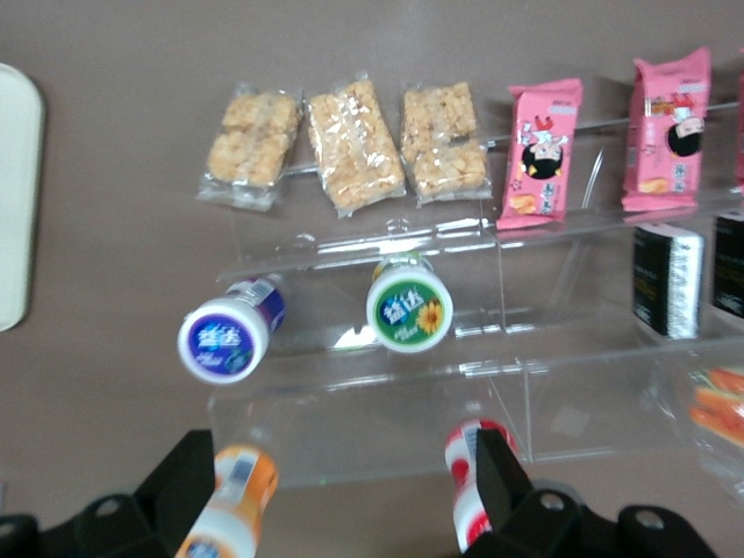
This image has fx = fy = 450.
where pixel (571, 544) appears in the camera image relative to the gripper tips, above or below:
Below
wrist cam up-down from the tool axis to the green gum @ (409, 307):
Up: 1.9 centimetres
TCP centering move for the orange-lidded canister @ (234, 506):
Left: 7.8 centimetres / down: 9.9 centimetres
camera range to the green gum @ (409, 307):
28.5 centimetres
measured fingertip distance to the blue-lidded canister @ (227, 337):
16.2 centimetres
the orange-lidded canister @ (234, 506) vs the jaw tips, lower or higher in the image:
Lower
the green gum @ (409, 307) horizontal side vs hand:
Right
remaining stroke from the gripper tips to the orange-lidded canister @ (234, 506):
10.4 centimetres
